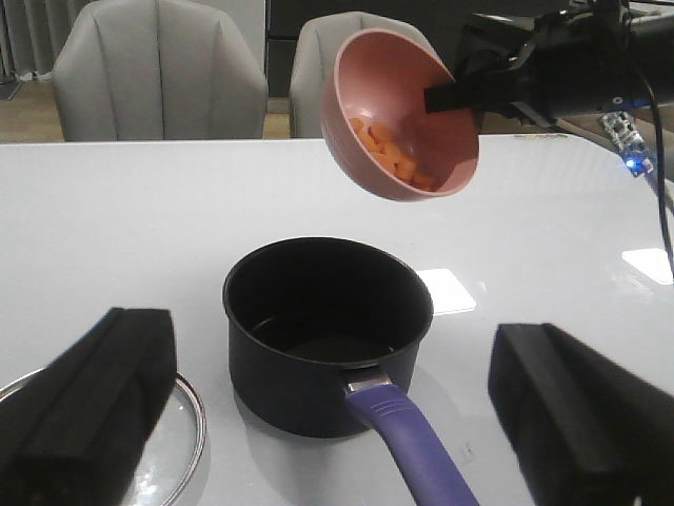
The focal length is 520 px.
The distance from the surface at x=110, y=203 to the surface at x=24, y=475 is 66.7 centimeters.
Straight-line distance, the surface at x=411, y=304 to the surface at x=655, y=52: 25.2 centimeters.
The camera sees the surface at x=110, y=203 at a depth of 68.7 centimeters.
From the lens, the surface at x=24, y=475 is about 7.5 centimeters away.
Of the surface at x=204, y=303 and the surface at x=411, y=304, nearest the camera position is the surface at x=411, y=304.
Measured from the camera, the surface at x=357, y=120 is 40.0 centimeters away.
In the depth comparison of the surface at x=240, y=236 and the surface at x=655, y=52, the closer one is the surface at x=655, y=52.
